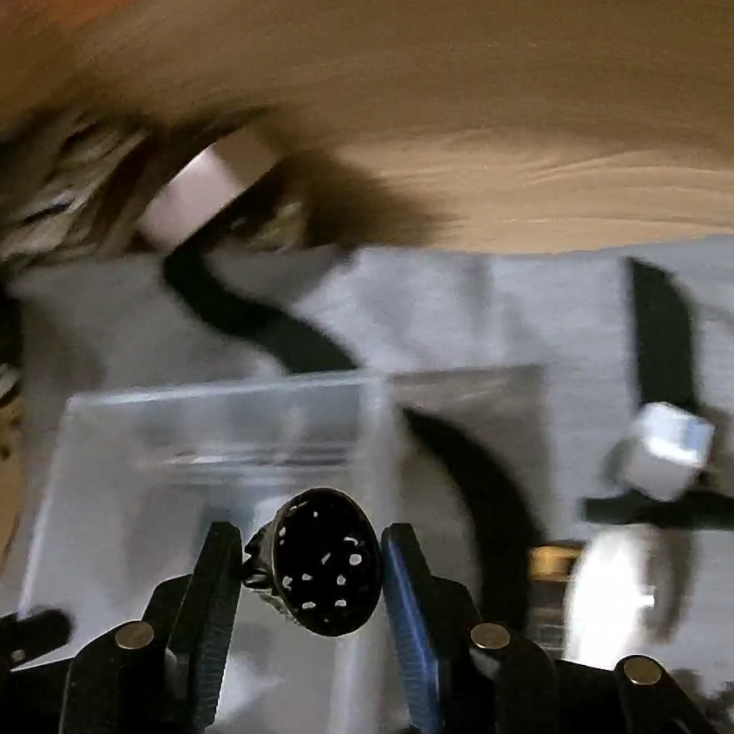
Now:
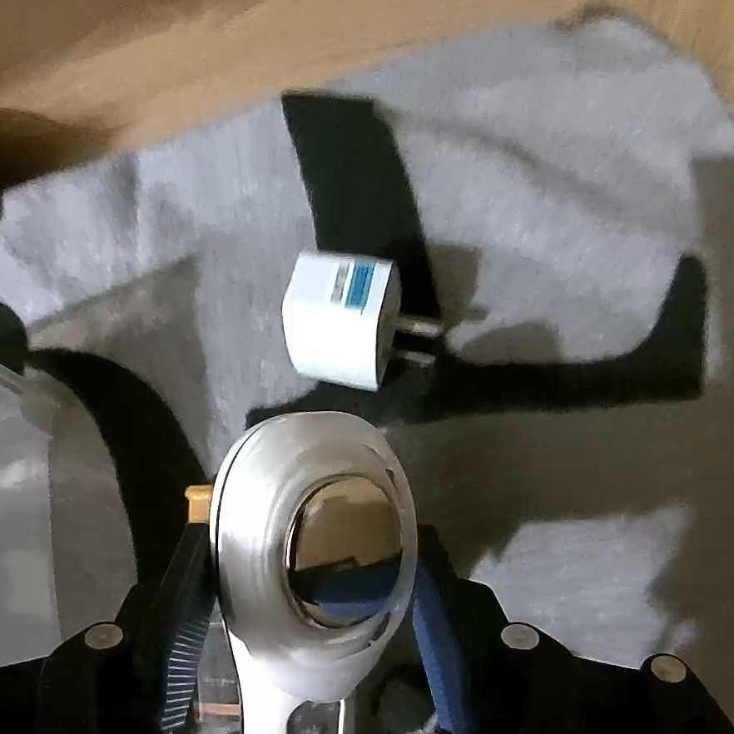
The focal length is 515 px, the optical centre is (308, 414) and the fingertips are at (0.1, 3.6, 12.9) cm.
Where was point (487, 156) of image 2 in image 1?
out of view
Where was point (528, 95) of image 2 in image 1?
out of view
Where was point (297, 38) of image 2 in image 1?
[608, 194]
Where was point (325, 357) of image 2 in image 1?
[654, 478]
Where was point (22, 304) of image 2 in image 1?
[369, 355]
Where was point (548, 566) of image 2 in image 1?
[722, 635]
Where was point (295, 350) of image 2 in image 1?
[634, 470]
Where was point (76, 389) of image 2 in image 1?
[431, 446]
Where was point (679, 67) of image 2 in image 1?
out of view
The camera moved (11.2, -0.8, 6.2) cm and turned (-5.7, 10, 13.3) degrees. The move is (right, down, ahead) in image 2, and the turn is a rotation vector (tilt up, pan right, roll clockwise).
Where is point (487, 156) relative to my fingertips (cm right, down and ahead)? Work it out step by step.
Match in image 1: out of view, so can't triangulate
Depth by eye ≈ 17.1 cm
Right of the camera ≈ 6.8 cm
Down from the camera ≈ -9.9 cm
Offset = (right, down, depth) - fingertips = (6.8, -9.9, 17.1) - (0.1, 3.6, 12.9) = (6.7, -13.5, 4.2) cm
If I closed now, would that point be between the fingertips? no
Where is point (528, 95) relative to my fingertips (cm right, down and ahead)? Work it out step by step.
Match in image 1: out of view, so can't triangulate
Depth by eye ≈ 17.5 cm
Right of the camera ≈ 9.4 cm
Down from the camera ≈ -13.7 cm
Offset = (right, down, depth) - fingertips = (9.4, -13.7, 17.5) - (0.1, 3.6, 12.9) = (9.3, -17.3, 4.6) cm
If I closed now, would that point be between the fingertips? no
